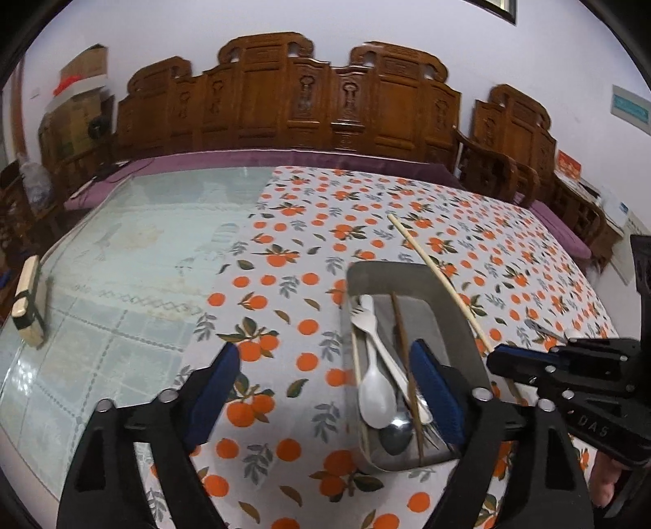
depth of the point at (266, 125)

1127 millimeters

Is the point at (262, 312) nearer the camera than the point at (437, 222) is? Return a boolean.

true

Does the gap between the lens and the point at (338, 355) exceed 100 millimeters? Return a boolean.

true

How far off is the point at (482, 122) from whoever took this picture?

1044 millimeters

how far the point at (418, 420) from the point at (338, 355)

103 millimeters

